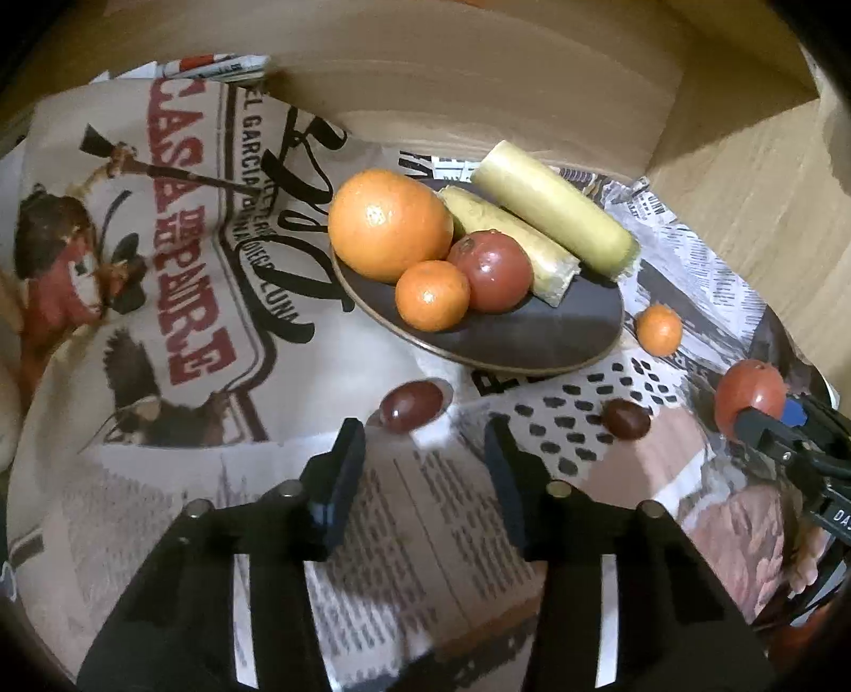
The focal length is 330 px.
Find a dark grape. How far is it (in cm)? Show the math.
Location: (413, 406)
Edges: (380, 420), (443, 391)
Span in the image = √((443 - 380)² + (420 - 391)²) = 69 px
Physical span ≈ 2.9 cm
Depth = focal length × physical span / span in the image = 330 × 2.9 / 69 = 13.9 cm
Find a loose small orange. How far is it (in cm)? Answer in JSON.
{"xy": [660, 329], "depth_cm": 17.7}
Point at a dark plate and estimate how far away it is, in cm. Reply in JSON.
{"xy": [559, 336], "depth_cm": 17.4}
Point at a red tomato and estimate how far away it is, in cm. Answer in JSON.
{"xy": [491, 270], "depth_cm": 15.2}
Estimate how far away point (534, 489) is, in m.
0.076
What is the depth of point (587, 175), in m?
0.362
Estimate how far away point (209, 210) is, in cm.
17.0
